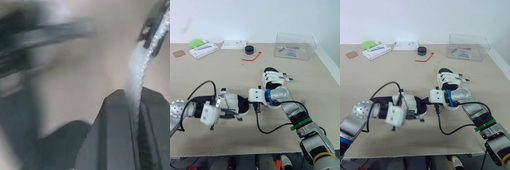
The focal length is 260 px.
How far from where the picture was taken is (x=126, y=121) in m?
0.069

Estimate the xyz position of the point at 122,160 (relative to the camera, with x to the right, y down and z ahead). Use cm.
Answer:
(0.9, 1.8, 5.9)

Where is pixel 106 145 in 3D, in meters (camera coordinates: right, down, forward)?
(0.005, 0.015, 0.062)

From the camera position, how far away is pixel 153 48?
0.246ft

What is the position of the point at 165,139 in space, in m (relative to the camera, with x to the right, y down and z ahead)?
(0.020, 0.014, 0.062)

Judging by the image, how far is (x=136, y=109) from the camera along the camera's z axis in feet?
0.242

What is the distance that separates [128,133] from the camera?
65mm

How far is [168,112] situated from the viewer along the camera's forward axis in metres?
0.069

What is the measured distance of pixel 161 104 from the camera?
0.072 m

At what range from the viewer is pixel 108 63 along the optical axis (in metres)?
0.186

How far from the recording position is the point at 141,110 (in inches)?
2.83

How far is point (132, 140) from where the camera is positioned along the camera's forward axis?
64 mm
